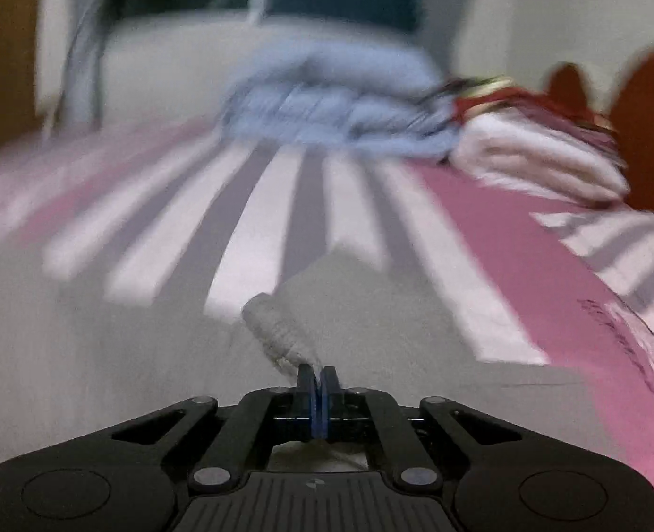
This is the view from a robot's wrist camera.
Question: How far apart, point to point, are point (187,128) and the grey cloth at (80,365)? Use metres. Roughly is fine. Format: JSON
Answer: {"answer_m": 0.88}

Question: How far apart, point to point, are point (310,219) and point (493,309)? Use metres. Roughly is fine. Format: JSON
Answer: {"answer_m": 0.21}

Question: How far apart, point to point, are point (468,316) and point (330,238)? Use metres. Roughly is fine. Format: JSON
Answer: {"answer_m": 0.15}

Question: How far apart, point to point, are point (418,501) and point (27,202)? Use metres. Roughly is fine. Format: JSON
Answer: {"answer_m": 0.58}

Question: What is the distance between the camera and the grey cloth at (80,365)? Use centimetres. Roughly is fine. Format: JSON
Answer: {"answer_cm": 16}

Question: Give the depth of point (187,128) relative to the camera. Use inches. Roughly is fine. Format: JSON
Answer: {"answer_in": 35}

